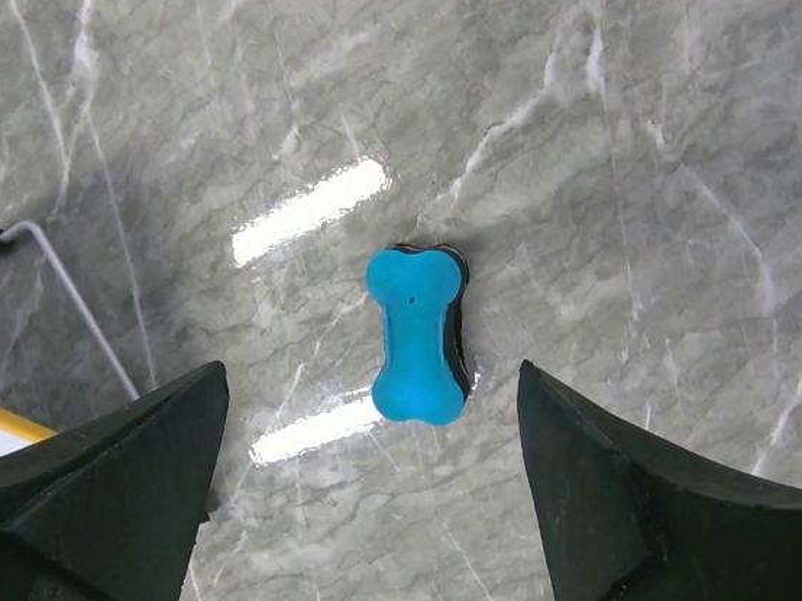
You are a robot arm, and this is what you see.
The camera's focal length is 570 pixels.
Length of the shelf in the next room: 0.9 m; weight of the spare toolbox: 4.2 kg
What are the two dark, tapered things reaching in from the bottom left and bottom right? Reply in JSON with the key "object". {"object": "gripper fingers"}
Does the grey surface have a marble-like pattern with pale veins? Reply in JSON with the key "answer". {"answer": "yes"}
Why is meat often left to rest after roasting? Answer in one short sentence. Resting helps the meat keep its juices when it is cut.
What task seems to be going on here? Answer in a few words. picking up the blue bone-shaped object
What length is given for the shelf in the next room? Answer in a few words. 0.9 m
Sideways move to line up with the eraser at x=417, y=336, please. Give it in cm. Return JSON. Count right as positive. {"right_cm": 1.6}
